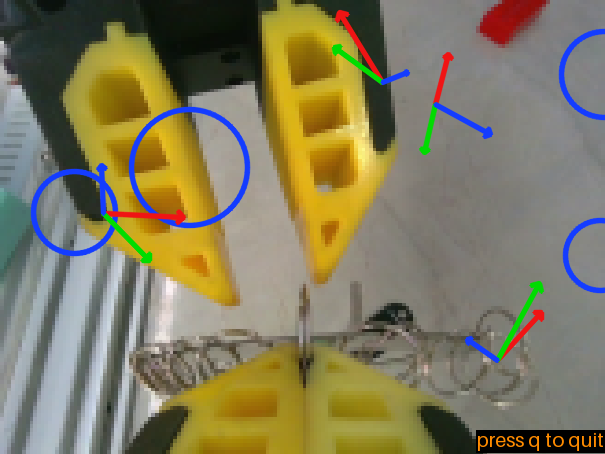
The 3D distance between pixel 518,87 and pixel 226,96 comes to 11 inches.
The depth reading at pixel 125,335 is 10 inches.
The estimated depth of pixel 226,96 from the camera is 13 inches.
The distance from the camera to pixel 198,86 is 5 inches.
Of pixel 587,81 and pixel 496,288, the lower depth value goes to pixel 496,288.
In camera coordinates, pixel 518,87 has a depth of 13 inches.
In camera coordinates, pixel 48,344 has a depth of 10 inches.
